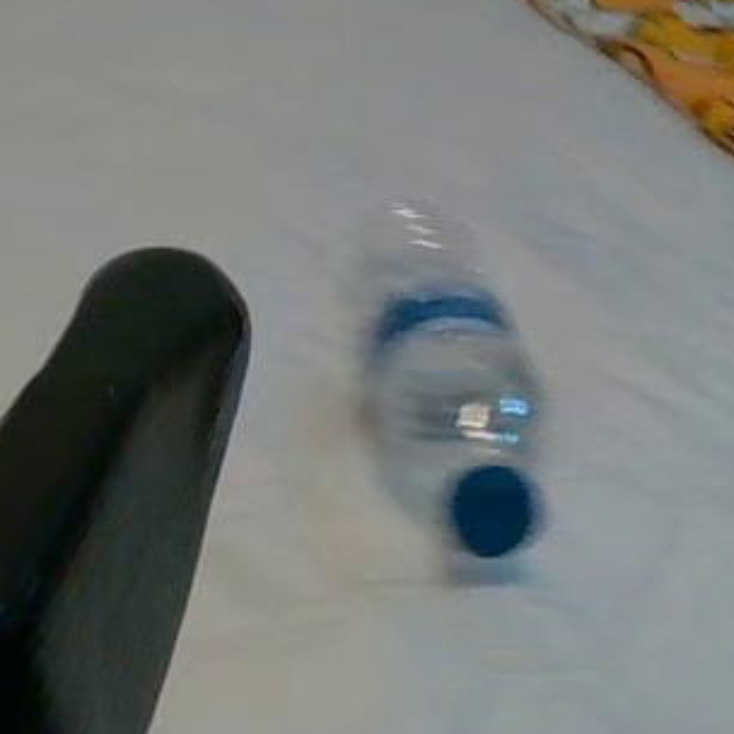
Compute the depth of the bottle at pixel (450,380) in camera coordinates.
Roughly 35.9cm.
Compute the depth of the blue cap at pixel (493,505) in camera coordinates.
Roughly 32.1cm.
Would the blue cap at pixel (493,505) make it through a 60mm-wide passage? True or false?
True
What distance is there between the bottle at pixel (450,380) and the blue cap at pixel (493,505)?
I'd say 5.4cm.
